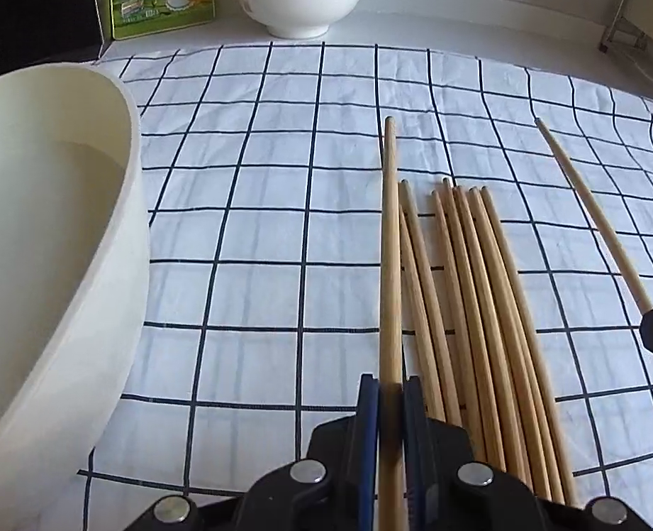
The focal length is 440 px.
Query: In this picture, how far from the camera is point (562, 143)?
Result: 31.8 centimeters
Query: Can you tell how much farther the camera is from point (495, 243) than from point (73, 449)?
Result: 9.9 centimeters
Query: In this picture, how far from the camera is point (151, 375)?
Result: 18.9 centimeters
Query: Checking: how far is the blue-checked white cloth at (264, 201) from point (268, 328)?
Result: 8.5 centimeters
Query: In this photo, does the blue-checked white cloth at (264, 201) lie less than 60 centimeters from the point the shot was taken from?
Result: yes
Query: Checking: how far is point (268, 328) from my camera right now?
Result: 20.6 centimeters
